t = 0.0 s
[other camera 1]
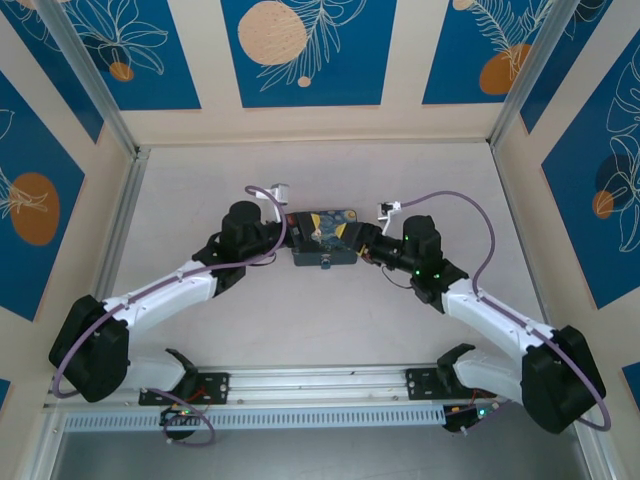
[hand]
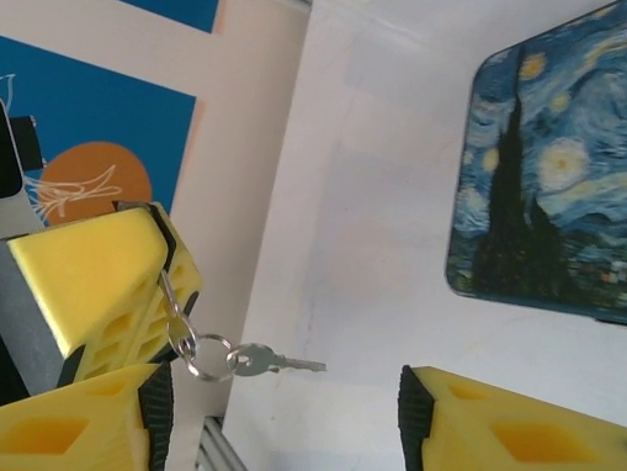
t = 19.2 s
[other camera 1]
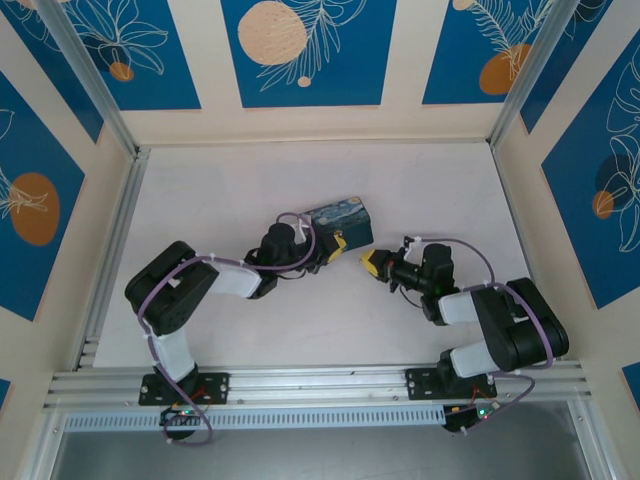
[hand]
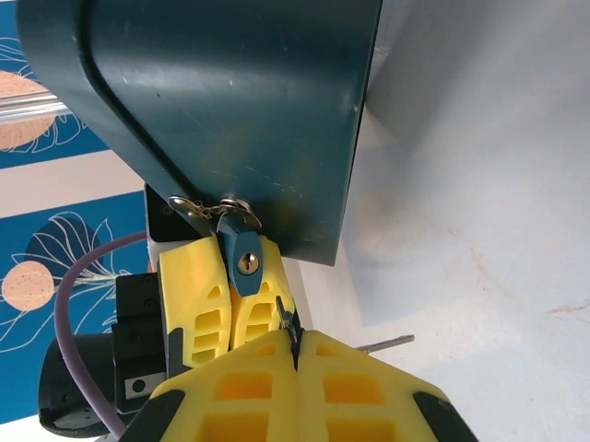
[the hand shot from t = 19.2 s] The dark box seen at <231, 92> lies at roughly 8 cm from the camera.
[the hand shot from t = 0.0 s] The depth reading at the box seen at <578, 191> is 20 cm.
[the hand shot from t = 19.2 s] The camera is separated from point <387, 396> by 6 cm.
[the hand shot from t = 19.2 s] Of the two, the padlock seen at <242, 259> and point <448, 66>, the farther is point <448, 66>.
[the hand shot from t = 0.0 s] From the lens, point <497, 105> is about 25 cm away.
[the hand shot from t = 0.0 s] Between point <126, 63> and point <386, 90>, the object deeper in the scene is point <126, 63>.
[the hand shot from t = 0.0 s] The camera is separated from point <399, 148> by 45 cm.
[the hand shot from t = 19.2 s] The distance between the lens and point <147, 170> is 12 cm.
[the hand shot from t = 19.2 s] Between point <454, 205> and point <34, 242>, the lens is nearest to point <454, 205>.
